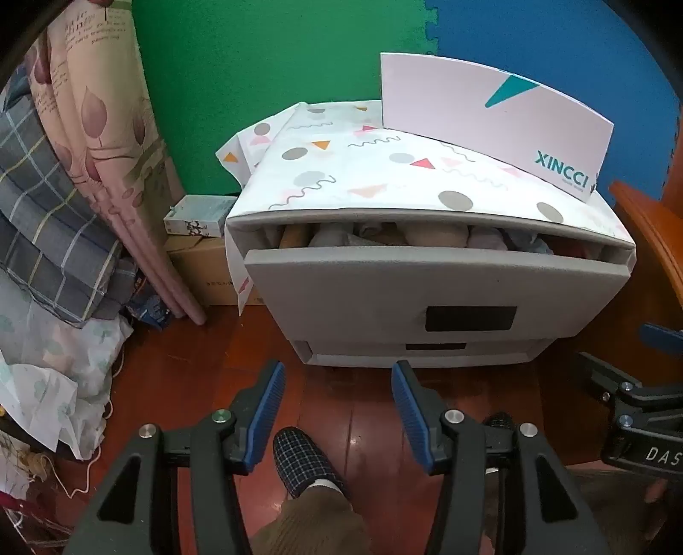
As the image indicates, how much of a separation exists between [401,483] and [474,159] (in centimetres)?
59.4

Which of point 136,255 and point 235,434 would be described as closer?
point 235,434

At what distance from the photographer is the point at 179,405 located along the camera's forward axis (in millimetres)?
588

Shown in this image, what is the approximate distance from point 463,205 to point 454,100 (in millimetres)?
158

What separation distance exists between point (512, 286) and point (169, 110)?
785 millimetres

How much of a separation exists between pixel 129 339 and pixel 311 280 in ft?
2.945

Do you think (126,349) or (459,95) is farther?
(126,349)

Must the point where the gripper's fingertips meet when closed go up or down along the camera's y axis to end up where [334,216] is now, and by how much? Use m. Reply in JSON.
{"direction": "up", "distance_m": 0.098}

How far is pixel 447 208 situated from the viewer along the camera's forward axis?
0.198 metres

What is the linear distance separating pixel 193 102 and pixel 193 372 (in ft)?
2.362

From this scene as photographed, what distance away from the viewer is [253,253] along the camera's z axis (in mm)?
232

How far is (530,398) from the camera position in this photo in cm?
48.8

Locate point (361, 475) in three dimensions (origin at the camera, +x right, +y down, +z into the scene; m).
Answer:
(0.054, 0.392, 0.461)

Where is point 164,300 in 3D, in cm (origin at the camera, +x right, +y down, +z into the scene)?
(-49.9, 2.5, 64.7)

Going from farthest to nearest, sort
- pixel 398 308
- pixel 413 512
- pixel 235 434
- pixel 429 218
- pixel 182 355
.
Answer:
pixel 182 355 > pixel 413 512 > pixel 398 308 > pixel 429 218 > pixel 235 434

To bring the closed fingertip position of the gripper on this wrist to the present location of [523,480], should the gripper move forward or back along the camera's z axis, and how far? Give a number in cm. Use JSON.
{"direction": "back", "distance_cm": 8.7}

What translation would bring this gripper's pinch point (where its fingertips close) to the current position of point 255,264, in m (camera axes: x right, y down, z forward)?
(-0.071, -0.059, 0.096)

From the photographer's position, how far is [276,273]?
23.3 centimetres

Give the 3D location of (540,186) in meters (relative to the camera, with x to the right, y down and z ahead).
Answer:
(0.239, -0.124, 0.219)

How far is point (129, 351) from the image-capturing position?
0.696 m

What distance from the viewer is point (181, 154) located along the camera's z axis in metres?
0.552

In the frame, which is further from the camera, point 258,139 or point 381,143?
point 258,139

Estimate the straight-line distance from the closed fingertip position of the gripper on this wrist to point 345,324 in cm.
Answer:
16.4

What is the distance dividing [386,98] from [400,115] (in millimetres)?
31

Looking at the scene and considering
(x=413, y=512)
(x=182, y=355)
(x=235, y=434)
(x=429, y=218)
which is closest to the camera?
(x=235, y=434)

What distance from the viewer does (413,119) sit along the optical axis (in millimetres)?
278

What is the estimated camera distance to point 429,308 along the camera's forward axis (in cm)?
25.3
